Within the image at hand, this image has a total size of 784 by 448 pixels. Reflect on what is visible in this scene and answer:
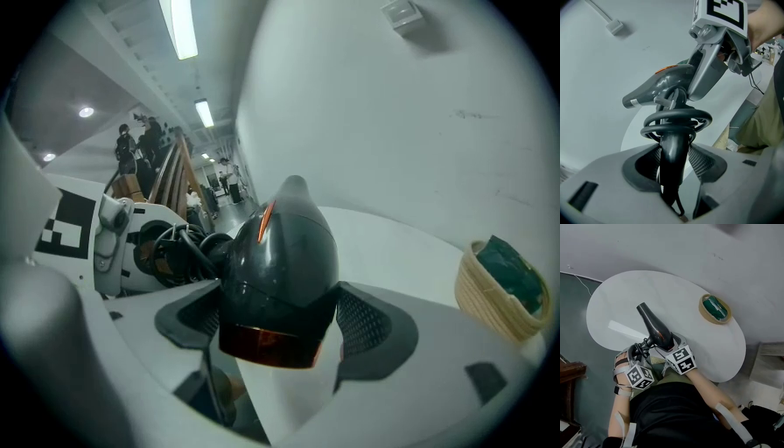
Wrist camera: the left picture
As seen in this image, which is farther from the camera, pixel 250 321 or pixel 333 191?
pixel 333 191

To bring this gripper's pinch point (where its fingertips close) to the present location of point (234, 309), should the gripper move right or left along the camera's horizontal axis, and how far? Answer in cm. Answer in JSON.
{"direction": "left", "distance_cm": 2.6}

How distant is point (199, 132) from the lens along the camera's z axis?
2.539 meters

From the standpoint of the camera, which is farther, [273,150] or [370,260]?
[273,150]

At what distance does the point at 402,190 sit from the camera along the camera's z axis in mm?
311

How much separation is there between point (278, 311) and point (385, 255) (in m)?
0.328

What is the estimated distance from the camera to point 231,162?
3.354 metres

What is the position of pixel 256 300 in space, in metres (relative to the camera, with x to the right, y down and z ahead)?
(-0.015, 0.053, 0.079)

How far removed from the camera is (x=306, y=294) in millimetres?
83

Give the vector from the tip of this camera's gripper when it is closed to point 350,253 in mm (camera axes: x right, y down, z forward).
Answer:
(192, 32, 210)

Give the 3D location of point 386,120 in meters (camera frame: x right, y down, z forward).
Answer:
(0.309, -0.292, 0.264)

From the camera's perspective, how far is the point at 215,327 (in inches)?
3.57

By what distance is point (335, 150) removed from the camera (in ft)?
1.661

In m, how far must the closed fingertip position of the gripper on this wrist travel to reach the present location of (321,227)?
0.064

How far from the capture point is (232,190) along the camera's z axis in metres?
3.471

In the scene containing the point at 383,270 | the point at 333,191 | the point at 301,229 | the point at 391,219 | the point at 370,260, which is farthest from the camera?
the point at 333,191

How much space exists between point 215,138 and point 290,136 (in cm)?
325.8

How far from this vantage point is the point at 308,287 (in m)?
0.085

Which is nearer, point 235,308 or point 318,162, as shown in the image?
point 235,308

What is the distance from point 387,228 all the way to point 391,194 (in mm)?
110

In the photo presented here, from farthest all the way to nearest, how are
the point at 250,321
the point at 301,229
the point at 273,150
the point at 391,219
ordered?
the point at 273,150 > the point at 391,219 > the point at 301,229 > the point at 250,321

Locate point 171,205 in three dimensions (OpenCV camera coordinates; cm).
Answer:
(-138.1, -18.9, 141.5)

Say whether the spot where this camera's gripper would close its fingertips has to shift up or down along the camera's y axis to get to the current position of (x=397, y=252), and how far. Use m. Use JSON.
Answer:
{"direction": "down", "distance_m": 0.026}

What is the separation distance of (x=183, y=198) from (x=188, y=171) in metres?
0.722

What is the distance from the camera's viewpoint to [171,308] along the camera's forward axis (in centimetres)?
5.5

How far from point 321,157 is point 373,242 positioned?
1.558ft

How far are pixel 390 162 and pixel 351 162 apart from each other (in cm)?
15.9
